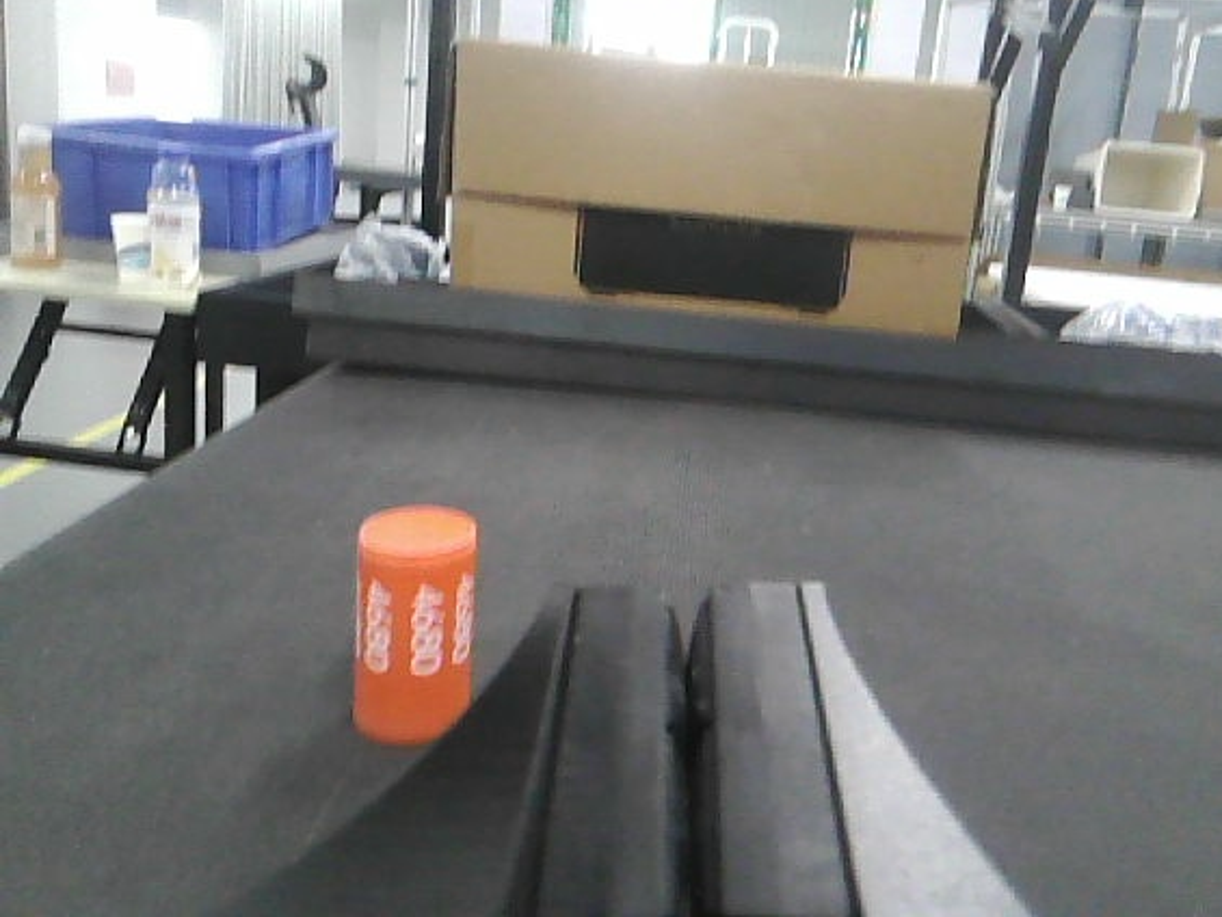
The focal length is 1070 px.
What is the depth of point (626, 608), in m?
0.105
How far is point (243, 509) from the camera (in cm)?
63.0
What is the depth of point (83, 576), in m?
0.535
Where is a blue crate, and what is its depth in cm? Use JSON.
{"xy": [208, 178], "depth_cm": 151.3}
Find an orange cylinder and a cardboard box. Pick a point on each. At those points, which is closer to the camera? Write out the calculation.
Orange cylinder: at (414, 621), depth ≈ 40.3 cm
Cardboard box: at (714, 189), depth ≈ 92.4 cm
Comparison: 40.3 < 92.4
Closer: orange cylinder
